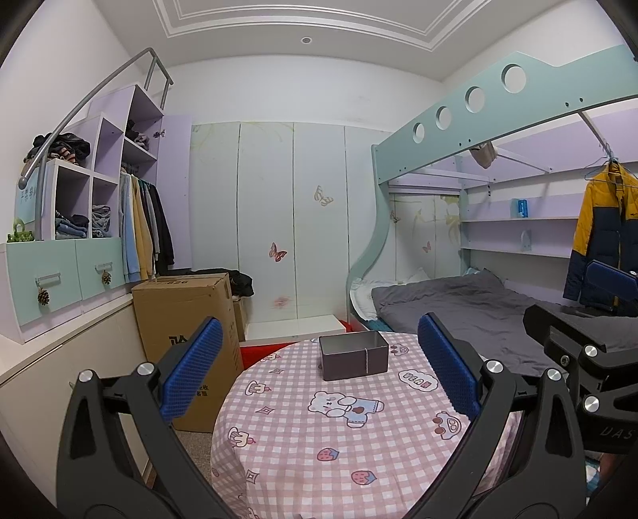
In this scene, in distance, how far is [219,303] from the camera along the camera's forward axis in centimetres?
93.9

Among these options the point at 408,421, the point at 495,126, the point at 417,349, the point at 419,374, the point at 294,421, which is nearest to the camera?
the point at 408,421

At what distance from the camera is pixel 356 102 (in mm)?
1789

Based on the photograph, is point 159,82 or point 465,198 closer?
point 159,82

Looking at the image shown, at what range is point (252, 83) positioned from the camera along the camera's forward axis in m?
1.593

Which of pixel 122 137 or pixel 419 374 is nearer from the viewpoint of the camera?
pixel 419 374

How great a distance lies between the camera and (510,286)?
4.873ft

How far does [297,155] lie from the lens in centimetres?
168.2

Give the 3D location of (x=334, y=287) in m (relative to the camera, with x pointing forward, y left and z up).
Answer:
(1.779, -0.098, -0.300)

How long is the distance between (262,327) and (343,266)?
0.717 metres

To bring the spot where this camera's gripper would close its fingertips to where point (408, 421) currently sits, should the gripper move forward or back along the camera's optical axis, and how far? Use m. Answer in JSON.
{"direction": "forward", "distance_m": 0.174}

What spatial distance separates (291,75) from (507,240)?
2140 millimetres

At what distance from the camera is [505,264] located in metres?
1.550

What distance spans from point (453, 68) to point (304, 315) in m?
2.680

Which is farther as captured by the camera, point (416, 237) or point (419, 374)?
point (416, 237)

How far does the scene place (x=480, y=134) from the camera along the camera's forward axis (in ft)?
2.514

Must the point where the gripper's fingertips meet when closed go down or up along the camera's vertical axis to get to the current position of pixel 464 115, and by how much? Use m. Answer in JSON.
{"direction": "up", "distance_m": 0.599}

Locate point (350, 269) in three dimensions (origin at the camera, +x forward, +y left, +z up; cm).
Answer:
(178.9, -21.4, -17.3)

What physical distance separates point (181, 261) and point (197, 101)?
4.013ft

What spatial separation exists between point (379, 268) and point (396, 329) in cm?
66.1

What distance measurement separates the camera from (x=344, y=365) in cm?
46.1

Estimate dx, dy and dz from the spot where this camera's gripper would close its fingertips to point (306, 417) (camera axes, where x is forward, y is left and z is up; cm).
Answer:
(21.3, 2.4, -25.5)

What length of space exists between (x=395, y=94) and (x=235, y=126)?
4.700 feet

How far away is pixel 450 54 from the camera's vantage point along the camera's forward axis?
1.489 m

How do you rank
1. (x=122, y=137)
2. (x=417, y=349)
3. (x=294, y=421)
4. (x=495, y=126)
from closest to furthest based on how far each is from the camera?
(x=294, y=421), (x=417, y=349), (x=495, y=126), (x=122, y=137)

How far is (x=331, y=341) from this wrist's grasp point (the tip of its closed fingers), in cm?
45.9

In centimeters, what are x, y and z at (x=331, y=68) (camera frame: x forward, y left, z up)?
(173.1, -9.2, 153.1)
